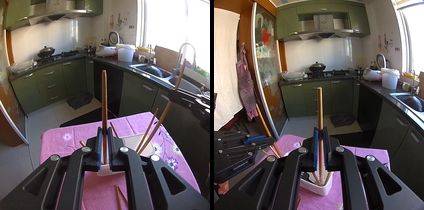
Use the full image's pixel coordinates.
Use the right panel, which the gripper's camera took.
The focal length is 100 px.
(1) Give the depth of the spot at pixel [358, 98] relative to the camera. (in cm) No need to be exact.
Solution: 147
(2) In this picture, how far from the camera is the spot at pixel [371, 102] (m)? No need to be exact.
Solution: 1.03
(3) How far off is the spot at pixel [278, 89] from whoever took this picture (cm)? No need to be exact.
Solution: 162
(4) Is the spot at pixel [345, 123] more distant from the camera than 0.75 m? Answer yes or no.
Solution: Yes.
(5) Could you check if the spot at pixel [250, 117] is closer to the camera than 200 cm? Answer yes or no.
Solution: Yes.
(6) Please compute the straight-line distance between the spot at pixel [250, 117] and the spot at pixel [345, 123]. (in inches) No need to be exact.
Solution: 62
